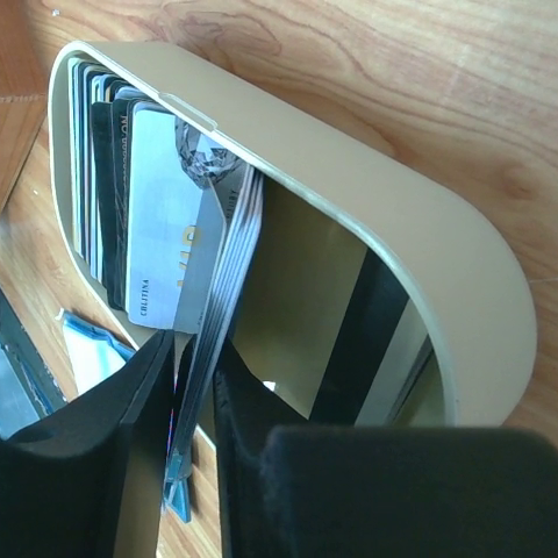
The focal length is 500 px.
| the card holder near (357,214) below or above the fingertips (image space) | above |
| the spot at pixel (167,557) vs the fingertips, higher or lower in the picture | lower |
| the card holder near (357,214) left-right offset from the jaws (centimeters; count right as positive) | 3.4 |
